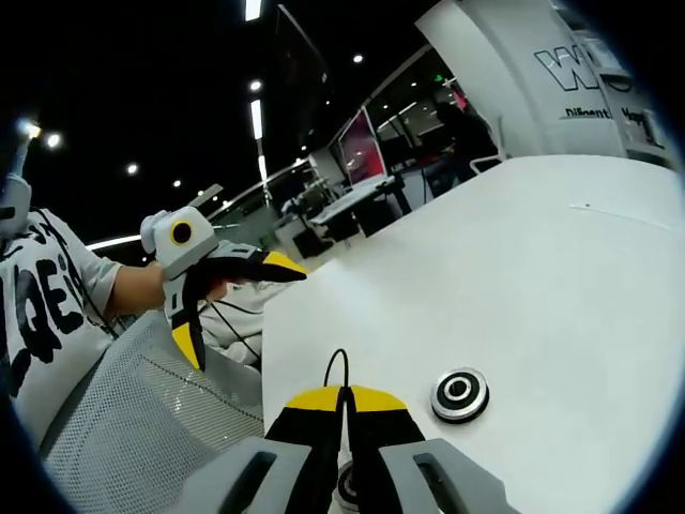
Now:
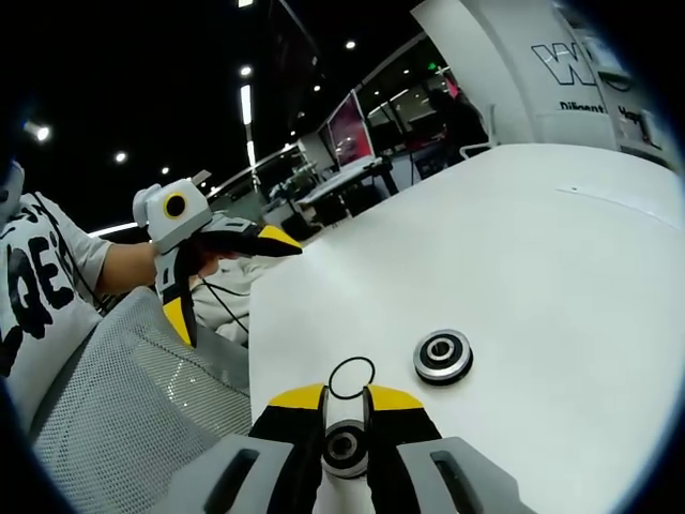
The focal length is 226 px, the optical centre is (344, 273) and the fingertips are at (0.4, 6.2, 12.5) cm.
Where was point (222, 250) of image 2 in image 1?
[228, 275]
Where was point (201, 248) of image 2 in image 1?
[209, 274]
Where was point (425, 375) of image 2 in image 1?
[442, 415]
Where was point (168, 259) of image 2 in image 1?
[176, 284]
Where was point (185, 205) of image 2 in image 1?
[191, 232]
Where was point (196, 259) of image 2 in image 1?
[204, 284]
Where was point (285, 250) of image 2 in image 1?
[290, 275]
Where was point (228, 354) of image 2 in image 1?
[236, 377]
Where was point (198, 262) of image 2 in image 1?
[206, 287]
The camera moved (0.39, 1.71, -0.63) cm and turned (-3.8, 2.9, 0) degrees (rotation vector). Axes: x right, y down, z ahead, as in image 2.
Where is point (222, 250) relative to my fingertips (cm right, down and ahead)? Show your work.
Match in image 1: (228, 275)
Lens distortion: too large to triangulate
Depth by eye ≈ 23.1 cm
Right of the camera ≈ -14.0 cm
Down from the camera ≈ -2.7 cm
From the fingertips = (right, down, depth) - fingertips = (-14.0, -2.7, 23.1) - (0.4, 6.2, 12.5) = (-14.4, -8.9, 10.6) cm
Would the fingertips close on that exact spot? no
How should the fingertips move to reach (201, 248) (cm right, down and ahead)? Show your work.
Match in image 1: (209, 274)
Lens distortion: too large to triangulate
Depth by eye ≈ 23.3 cm
Right of the camera ≈ -17.2 cm
Down from the camera ≈ -2.9 cm
From the fingertips = (right, down, depth) - fingertips = (-17.2, -2.9, 23.3) - (0.4, 6.2, 12.5) = (-17.6, -9.1, 10.8) cm
Would the fingertips close on that exact spot? no
